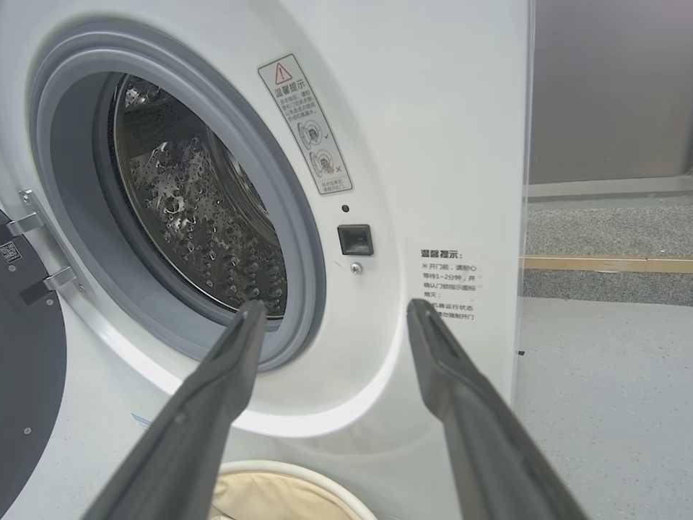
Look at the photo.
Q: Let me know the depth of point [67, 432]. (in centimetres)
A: Looks like 75.9 centimetres.
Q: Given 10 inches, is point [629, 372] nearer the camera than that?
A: No.
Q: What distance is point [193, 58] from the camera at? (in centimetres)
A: Looks like 21.1 centimetres.
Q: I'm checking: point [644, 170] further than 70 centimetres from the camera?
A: Yes.
